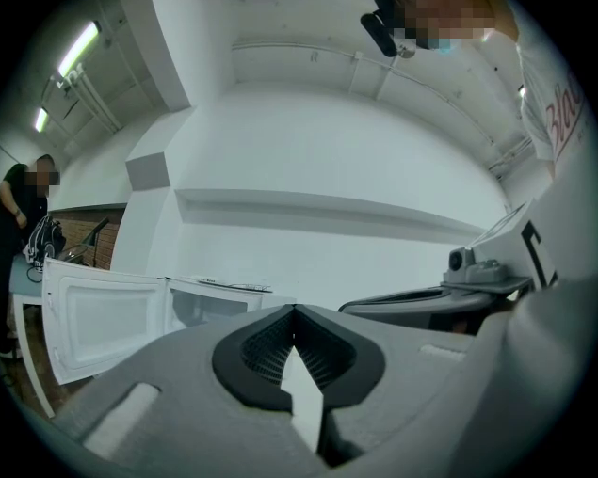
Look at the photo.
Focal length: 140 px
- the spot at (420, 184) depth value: 33 inches
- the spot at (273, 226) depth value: 32 inches
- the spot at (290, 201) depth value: 32 inches
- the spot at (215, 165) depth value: 29 inches
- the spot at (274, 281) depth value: 29 inches
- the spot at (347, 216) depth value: 34 inches
